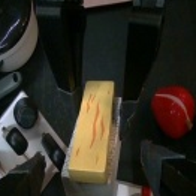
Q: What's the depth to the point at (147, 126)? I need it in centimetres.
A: 37.1
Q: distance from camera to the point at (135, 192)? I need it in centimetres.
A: 31.1
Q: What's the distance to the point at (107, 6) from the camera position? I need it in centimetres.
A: 43.9
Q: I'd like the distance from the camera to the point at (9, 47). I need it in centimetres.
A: 36.2
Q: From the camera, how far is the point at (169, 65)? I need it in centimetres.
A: 39.7
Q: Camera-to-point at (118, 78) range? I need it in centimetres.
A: 39.8
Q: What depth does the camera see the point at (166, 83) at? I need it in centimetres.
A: 38.9
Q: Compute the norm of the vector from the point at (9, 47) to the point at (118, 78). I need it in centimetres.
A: 17.8
